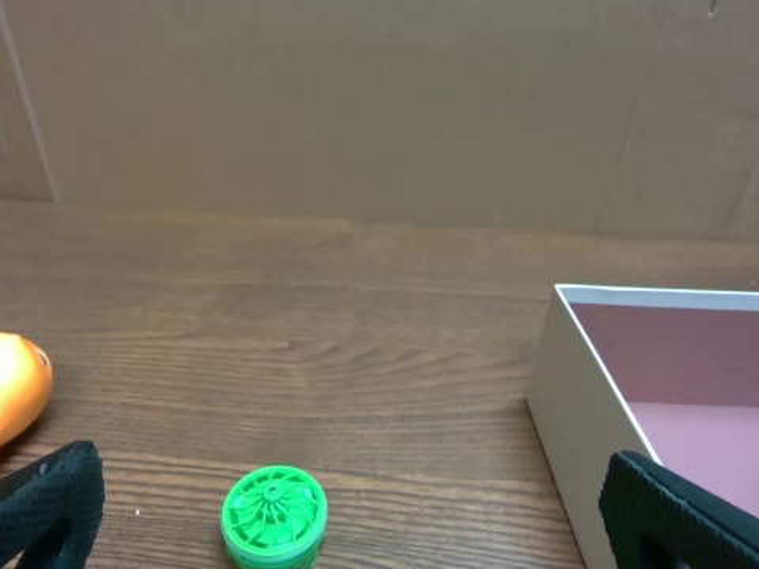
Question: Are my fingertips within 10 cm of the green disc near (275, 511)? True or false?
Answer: False.

